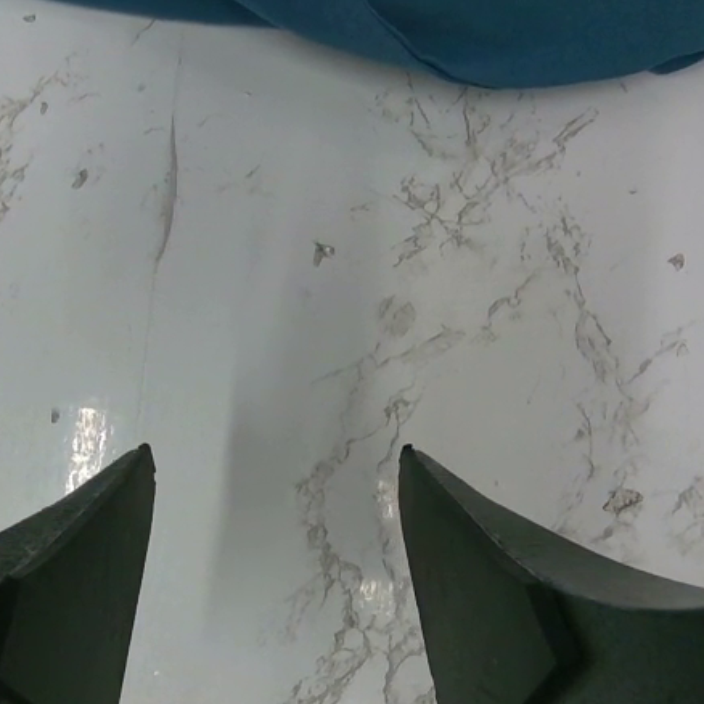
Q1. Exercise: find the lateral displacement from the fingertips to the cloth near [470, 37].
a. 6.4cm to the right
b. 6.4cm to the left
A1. a

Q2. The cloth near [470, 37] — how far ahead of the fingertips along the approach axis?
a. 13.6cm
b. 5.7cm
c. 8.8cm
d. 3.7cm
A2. a

